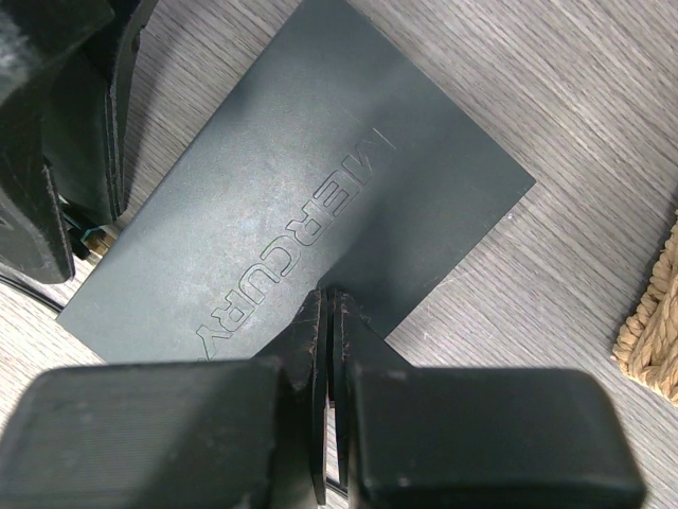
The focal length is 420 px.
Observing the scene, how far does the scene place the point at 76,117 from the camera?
12.8 centimetres

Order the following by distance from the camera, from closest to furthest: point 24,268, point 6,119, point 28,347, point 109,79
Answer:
point 6,119 → point 109,79 → point 24,268 → point 28,347

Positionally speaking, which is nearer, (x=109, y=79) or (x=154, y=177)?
(x=109, y=79)

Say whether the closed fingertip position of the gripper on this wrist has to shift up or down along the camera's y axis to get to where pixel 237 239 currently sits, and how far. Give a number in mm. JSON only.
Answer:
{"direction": "up", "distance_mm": 23}

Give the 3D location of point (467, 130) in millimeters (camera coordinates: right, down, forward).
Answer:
(43, -42, 141)

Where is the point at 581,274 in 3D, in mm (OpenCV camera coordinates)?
(100, 8, 172)

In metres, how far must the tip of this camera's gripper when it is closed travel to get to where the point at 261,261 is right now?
0.030

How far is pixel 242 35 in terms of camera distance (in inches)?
6.35

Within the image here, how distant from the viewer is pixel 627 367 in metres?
0.168

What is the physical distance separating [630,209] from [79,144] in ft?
0.680

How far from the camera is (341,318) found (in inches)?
4.45

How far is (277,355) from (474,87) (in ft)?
0.431

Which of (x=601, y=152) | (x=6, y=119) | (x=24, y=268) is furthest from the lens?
(x=601, y=152)

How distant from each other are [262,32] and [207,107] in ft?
0.120

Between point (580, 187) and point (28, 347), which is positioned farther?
point (28, 347)

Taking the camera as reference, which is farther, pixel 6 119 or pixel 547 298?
pixel 547 298

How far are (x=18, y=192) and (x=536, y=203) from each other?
0.172 meters

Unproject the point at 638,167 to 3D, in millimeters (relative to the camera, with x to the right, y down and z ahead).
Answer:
(119, -35, 164)

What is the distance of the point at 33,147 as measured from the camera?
97 mm

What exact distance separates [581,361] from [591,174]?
0.079 metres

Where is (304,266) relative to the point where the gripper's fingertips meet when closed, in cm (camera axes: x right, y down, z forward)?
(-1.0, -1.3, 0.2)

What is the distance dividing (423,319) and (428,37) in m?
0.113

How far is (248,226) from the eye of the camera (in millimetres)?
149

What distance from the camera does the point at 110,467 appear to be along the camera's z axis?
0.098ft

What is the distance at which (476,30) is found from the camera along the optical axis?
158mm

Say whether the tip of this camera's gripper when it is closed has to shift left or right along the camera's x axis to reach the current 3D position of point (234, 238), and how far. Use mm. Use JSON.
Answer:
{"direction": "left", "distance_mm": 36}

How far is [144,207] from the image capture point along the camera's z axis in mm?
149
